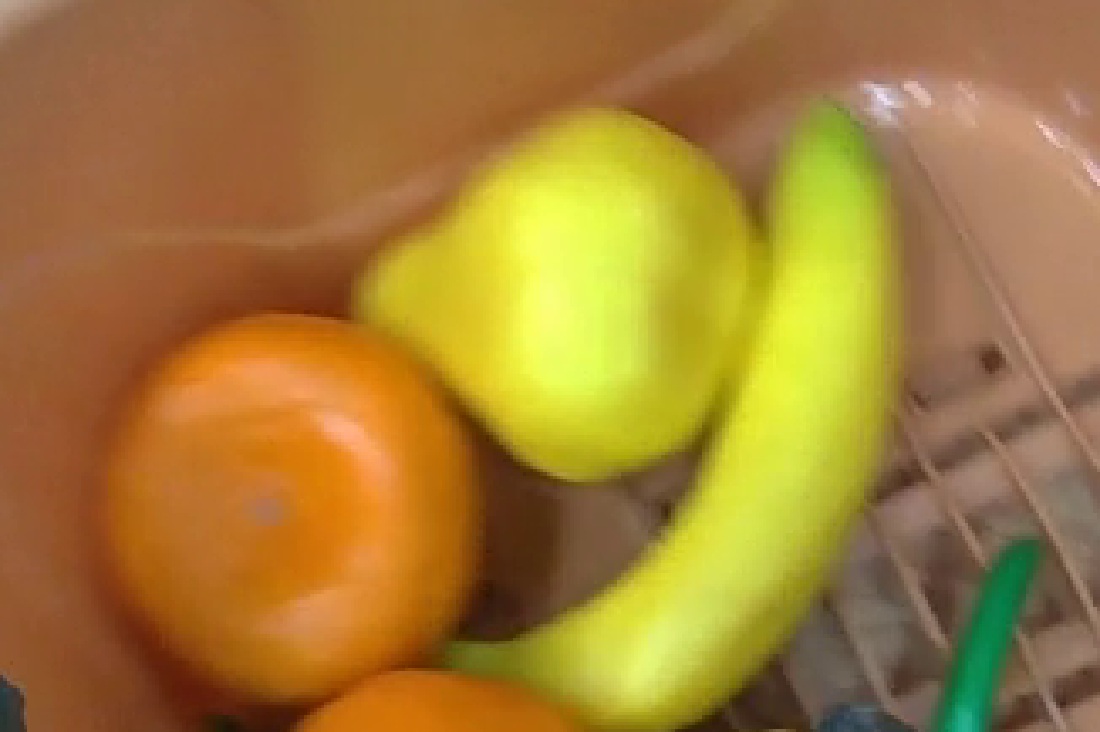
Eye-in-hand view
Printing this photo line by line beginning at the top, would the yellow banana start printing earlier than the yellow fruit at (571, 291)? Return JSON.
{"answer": "no"}
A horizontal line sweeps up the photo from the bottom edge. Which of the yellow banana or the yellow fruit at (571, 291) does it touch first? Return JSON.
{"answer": "the yellow banana"}
